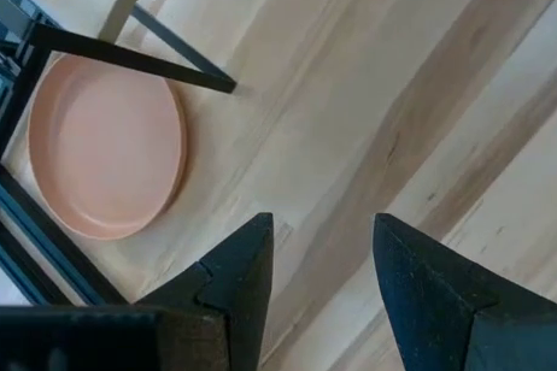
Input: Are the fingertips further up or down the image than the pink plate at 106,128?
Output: down
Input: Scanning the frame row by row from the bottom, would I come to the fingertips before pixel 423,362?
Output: no
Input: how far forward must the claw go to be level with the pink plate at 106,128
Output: approximately 27.2 centimeters
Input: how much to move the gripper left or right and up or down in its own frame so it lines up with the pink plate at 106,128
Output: left by 19.4 centimeters; down by 4.1 centimeters
